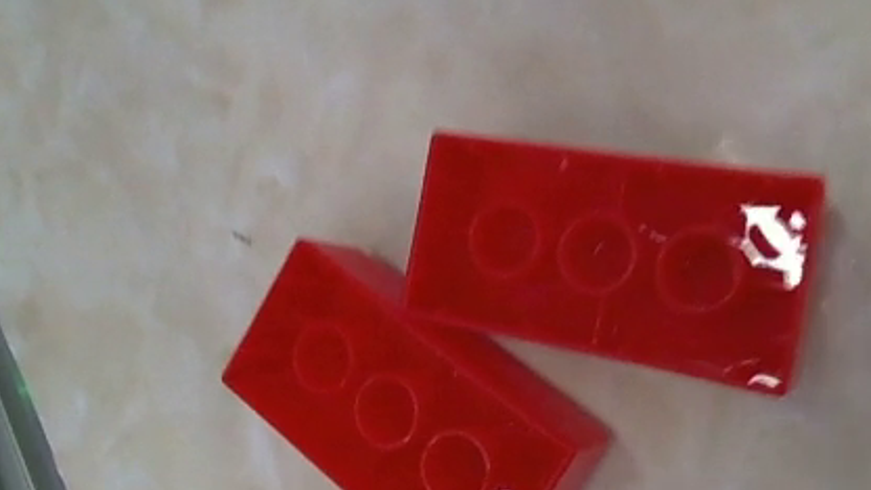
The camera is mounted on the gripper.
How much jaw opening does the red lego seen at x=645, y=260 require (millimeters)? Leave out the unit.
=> 30
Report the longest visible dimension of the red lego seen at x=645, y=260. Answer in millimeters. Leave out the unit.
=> 63
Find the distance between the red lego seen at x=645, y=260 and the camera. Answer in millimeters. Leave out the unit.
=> 125
